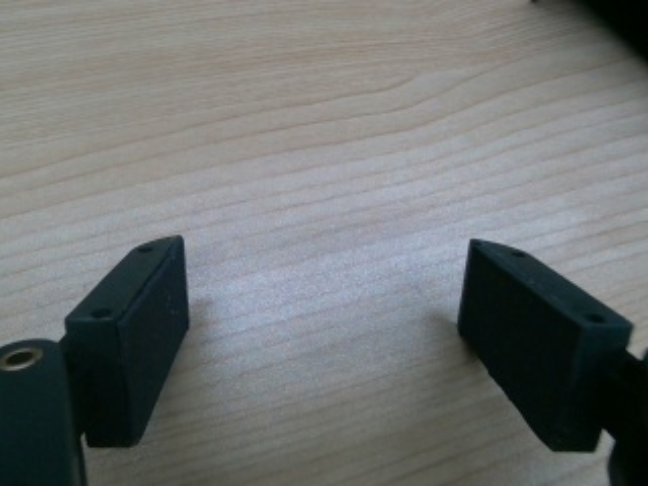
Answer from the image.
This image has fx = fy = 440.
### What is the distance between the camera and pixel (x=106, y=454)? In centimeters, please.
9.2 cm.

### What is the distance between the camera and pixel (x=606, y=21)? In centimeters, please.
18.4 cm.

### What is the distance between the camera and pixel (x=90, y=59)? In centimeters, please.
15.2 cm.

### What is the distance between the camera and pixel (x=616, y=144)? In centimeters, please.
15.2 cm.

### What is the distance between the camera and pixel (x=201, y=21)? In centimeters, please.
16.5 cm.

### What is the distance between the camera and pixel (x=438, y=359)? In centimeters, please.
11.3 cm.

